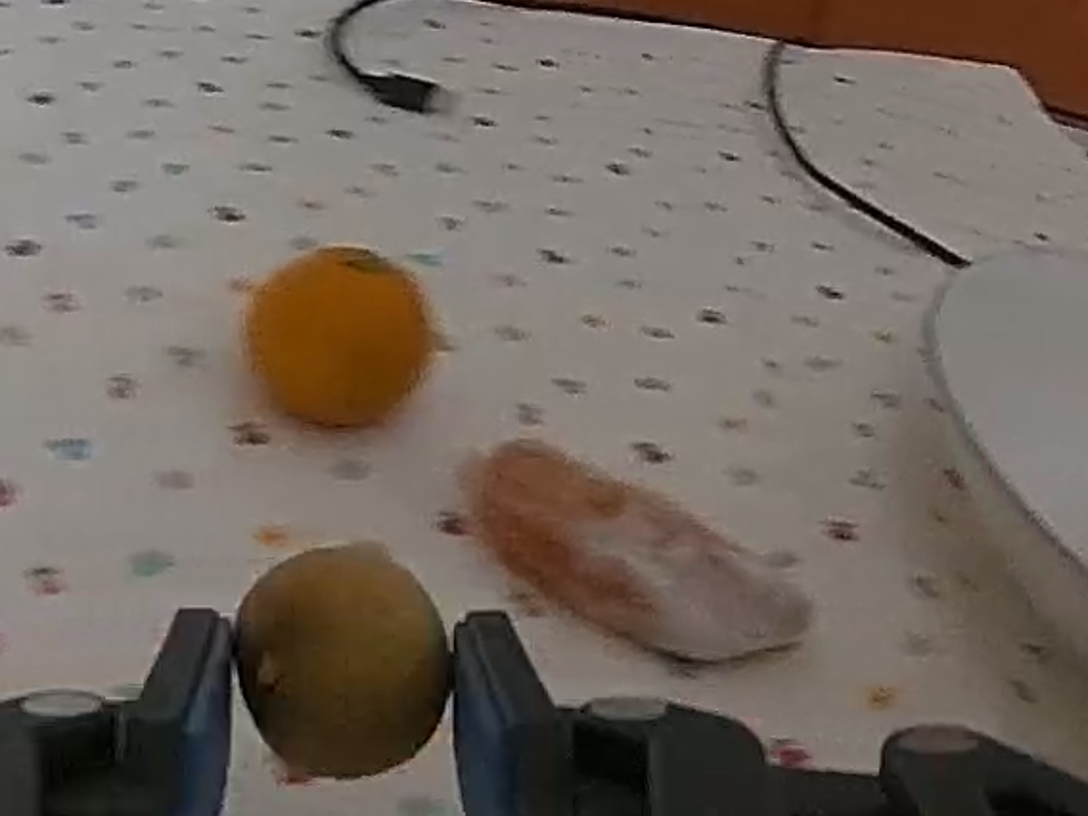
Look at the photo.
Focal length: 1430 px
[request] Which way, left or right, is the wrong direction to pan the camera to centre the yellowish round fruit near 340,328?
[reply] right
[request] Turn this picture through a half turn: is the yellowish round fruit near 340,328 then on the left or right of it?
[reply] right
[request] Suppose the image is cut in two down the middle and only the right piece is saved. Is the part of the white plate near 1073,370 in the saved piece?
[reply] yes
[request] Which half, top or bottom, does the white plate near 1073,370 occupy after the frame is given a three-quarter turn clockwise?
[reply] top
